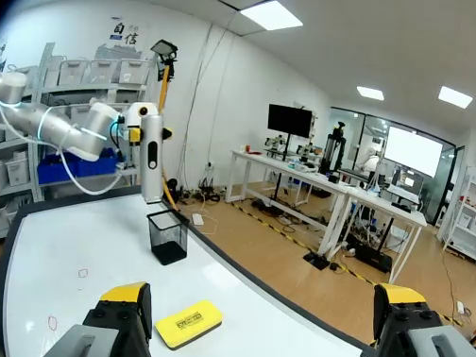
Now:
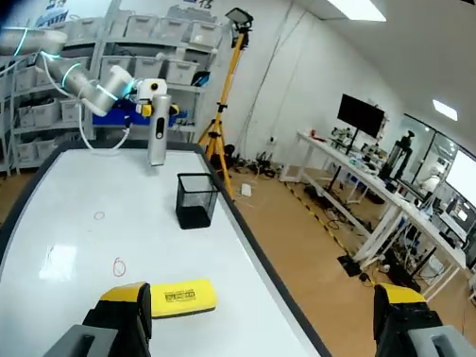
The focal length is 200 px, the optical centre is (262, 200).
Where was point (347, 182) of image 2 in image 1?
[290, 186]
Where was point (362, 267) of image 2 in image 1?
[329, 258]
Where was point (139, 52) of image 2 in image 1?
[73, 100]
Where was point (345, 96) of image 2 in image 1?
[271, 106]
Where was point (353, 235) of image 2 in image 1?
[310, 233]
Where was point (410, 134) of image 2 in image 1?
[340, 125]
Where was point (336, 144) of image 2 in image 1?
[272, 153]
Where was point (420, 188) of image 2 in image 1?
[362, 171]
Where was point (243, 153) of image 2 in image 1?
[185, 184]
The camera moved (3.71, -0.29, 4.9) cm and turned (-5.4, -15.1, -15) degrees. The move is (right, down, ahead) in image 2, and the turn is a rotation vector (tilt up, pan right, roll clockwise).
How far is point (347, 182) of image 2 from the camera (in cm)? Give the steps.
Match in image 1: (290, 186)
Lens distortion: too large to triangulate
Depth ≈ 386.0 cm
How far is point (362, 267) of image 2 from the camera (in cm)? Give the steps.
Match in image 1: (329, 258)
Lens distortion: too large to triangulate
Depth ≈ 167.8 cm
